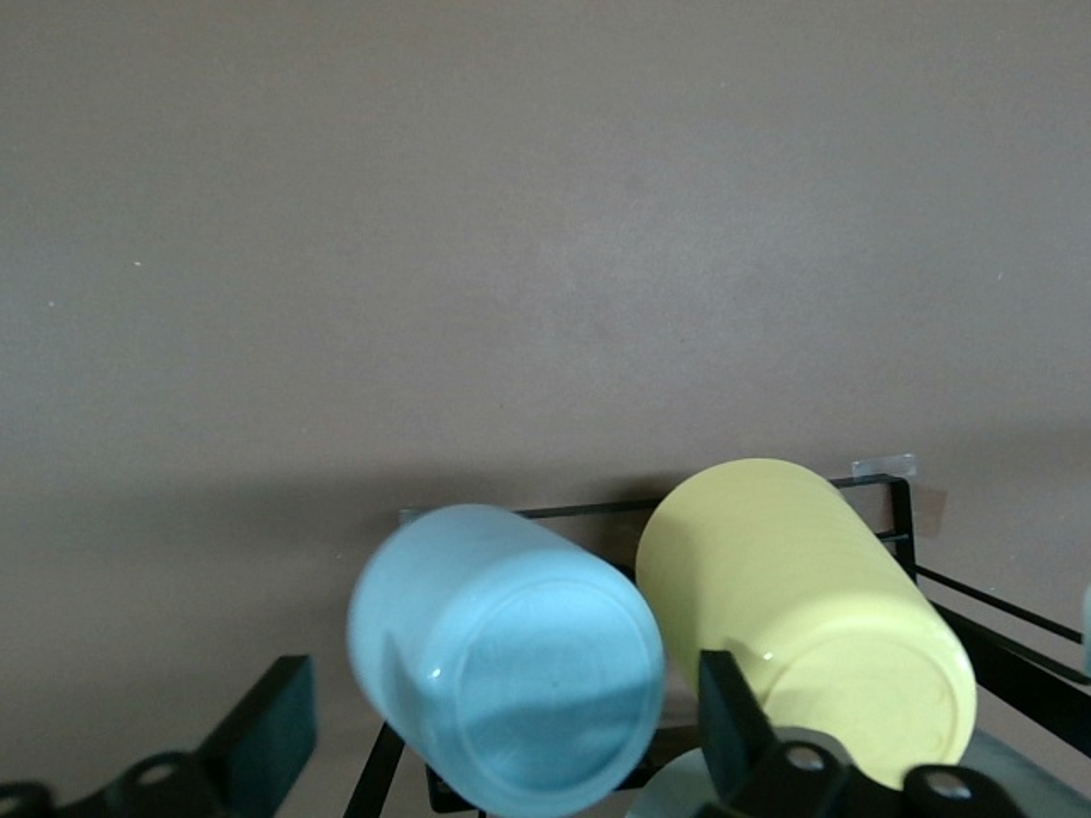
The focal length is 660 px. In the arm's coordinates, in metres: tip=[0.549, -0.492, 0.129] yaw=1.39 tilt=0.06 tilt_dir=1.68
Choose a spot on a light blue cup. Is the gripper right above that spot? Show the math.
Light blue cup: at (505, 648)
Spot straight below the gripper: (509, 666)
Error right in the picture ≈ -0.001 m
Error up in the picture ≈ 0.014 m
Picture right, in the arm's axes = (cos(yaw), sin(yaw)) = (cos(1.39), sin(1.39)) = (0.180, 0.984)
Picture up, in the arm's axes = (-sin(yaw), cos(yaw)) = (-0.984, 0.180)
Move = error right × picture right + error up × picture up = -0.001 × (0.180, 0.984) + 0.014 × (-0.984, 0.180) = (-0.014, 0.002) m
Target = tip + move = (0.549, -0.492) + (-0.014, 0.002) = (0.535, -0.490) m
Distance to move = √((-0.014)² + 0.002²) = 0.014 m
Lined up (within 0.02 m)? 0.014 < 0.02, so yes
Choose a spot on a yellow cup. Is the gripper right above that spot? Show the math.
Yellow cup: at (759, 566)
Spot straight below the gripper: (509, 666)
Error right in the picture ≈ 0.063 m
Error up in the picture ≈ 0.023 m
Picture right, in the arm's axes = (cos(yaw), sin(yaw)) = (cos(1.39), sin(1.39)) = (0.180, 0.984)
Picture up, in the arm's axes = (-sin(yaw), cos(yaw)) = (-0.984, 0.180)
Move = error right × picture right + error up × picture up = 0.063 × (0.180, 0.984) + 0.023 × (-0.984, 0.180) = (-0.011, 0.066) m
Target = tip + move = (0.549, -0.492) + (-0.011, 0.066) = (0.538, -0.426) m
Distance to move = √((-0.011)² + 0.066²) = 0.067 m
Lined up (within 0.02 m)? 0.067 ≥ 0.02, so no
